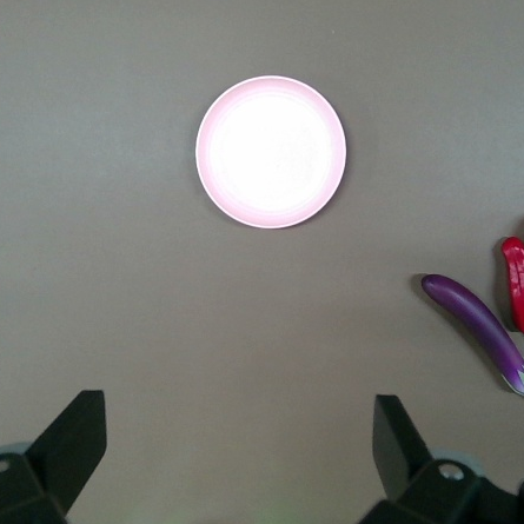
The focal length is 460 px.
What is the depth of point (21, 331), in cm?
67.2
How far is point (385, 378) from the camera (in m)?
0.662
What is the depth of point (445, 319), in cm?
65.1
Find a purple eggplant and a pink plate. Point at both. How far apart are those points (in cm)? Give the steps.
Purple eggplant: at (449, 293), depth ≈ 60.1 cm
Pink plate: at (271, 143), depth ≈ 61.9 cm
Difference across the image ≈ 31.0 cm
Depth difference = 61.9 − 60.1 = 1.8 cm
Straight-line distance = √(difference across the image² + depth difference²) = √(31.0² + 1.8²) = 31.1 cm
